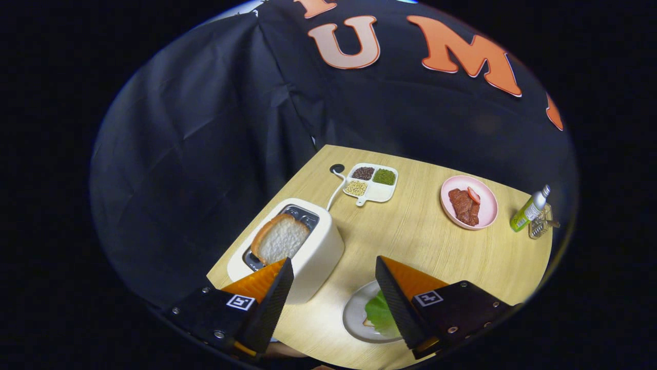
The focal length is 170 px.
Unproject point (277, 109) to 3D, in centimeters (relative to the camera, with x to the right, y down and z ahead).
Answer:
(-30.7, -52.2, 79.2)

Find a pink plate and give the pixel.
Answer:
[488,202]

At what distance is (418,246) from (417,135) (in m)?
0.492

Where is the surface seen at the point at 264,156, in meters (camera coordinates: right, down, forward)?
(-0.404, -0.233, 0.912)

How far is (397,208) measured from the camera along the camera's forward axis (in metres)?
0.437

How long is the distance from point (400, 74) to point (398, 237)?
0.596 m

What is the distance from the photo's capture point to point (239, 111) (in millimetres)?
690

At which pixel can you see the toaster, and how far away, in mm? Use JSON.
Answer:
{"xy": [313, 257], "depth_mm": 237}

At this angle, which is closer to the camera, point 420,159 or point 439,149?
point 439,149

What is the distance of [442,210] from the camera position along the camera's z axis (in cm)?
39.2

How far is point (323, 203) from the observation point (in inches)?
20.08

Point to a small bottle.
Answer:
(530,208)

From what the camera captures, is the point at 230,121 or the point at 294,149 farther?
the point at 294,149

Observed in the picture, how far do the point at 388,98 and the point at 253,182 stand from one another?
0.845 metres

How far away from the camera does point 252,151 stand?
0.853 m

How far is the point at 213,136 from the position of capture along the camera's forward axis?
60.6 cm

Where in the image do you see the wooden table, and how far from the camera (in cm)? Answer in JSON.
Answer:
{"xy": [411, 241], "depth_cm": 35.9}

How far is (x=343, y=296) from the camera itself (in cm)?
29.6

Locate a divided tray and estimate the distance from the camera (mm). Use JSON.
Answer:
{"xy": [372, 182], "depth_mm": 505}

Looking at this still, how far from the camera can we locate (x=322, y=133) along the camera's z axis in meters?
0.965

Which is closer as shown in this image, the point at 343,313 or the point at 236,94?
the point at 343,313

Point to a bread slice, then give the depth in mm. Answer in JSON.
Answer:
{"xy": [279, 239], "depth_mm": 240}

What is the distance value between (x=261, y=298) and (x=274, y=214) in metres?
0.237
